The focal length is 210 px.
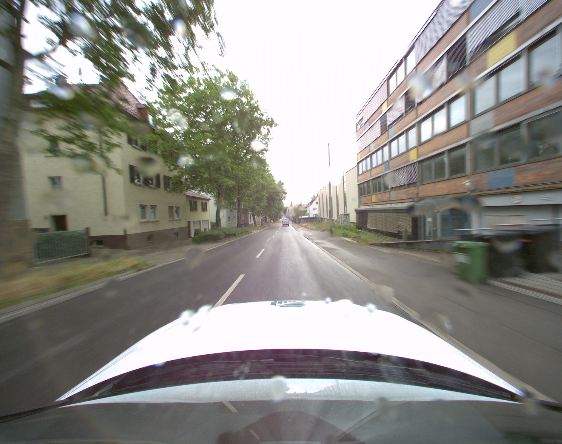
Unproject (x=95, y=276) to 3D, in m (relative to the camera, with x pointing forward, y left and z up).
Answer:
(5.55, 4.99, -1.46)

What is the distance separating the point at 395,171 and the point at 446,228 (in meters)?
7.14

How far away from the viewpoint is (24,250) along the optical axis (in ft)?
30.2

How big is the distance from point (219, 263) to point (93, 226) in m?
13.5

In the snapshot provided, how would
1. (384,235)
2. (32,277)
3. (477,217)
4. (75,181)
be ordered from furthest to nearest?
(384,235) > (75,181) > (477,217) > (32,277)

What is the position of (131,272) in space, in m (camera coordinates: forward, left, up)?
(6.41, 4.67, -1.55)

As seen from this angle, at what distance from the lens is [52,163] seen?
15.0 meters

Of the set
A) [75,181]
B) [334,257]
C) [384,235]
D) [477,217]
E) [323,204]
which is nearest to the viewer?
[334,257]

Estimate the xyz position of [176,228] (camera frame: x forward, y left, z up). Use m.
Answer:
(22.23, 11.45, -0.80)

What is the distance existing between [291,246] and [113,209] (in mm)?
13127

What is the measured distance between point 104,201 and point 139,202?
86.5 inches

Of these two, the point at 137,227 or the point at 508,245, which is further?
the point at 137,227

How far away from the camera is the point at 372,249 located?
33.8ft

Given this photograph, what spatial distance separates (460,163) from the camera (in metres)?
17.9

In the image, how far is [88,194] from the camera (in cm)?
1510

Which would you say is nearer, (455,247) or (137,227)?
(455,247)

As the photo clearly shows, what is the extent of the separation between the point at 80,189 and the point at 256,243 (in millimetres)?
13144

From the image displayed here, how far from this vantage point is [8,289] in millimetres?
4014

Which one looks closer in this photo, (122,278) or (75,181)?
(122,278)

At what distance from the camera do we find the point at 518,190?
1046 cm

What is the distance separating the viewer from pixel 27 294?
4137mm

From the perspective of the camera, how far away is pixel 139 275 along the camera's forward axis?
6.33 meters

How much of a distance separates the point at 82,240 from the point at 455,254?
17291 millimetres
